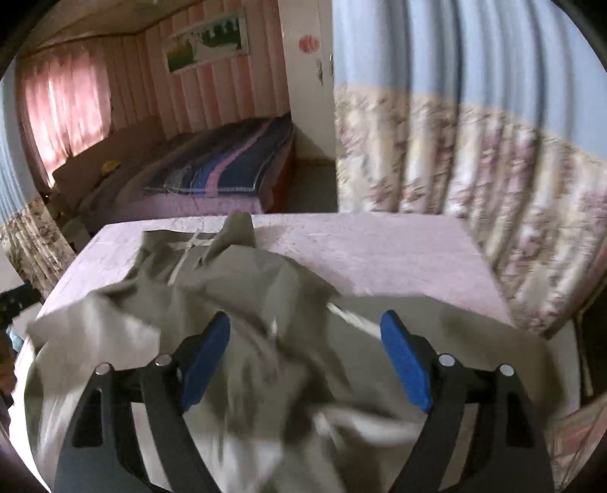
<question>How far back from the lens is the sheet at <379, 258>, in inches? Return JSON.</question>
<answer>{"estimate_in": 13.2}</answer>
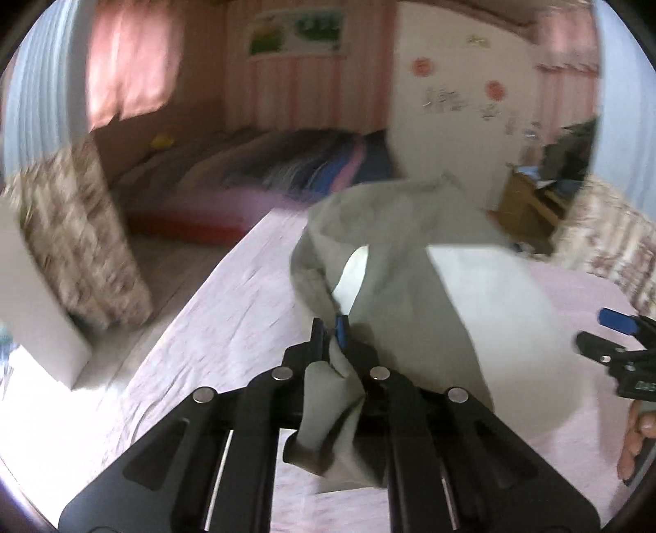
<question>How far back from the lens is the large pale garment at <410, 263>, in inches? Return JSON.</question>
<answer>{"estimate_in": 7.1}</answer>
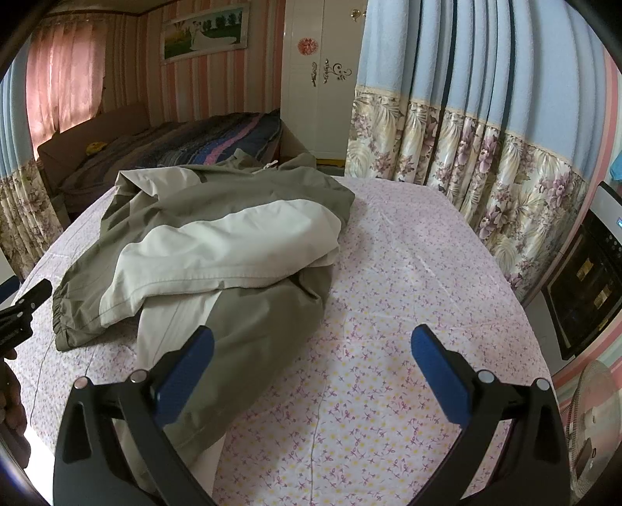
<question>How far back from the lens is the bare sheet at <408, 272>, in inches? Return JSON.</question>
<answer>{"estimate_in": 13.1}</answer>
